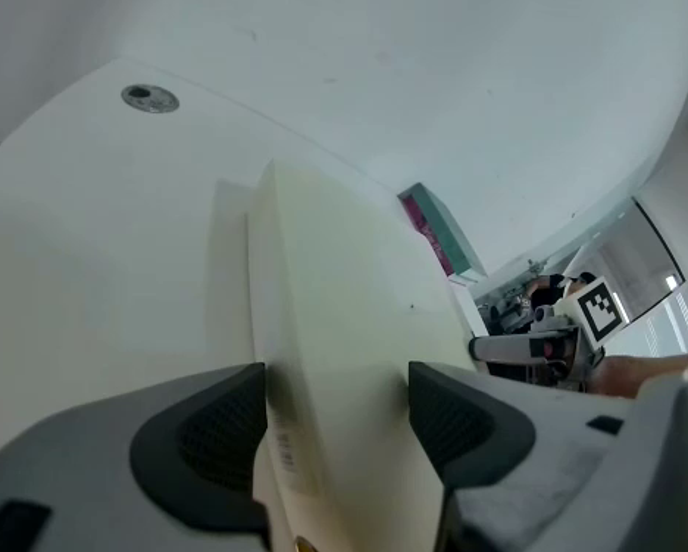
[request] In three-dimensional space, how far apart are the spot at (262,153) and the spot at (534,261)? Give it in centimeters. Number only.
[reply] 186.7
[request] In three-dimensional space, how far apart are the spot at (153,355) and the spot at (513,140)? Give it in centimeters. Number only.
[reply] 75.5
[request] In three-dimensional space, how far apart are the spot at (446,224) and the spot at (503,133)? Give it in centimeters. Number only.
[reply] 29.0
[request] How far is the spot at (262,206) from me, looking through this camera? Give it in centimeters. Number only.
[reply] 12.4
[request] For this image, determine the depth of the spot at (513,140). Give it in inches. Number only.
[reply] 17.0
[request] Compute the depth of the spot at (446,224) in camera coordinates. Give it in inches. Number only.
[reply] 17.8
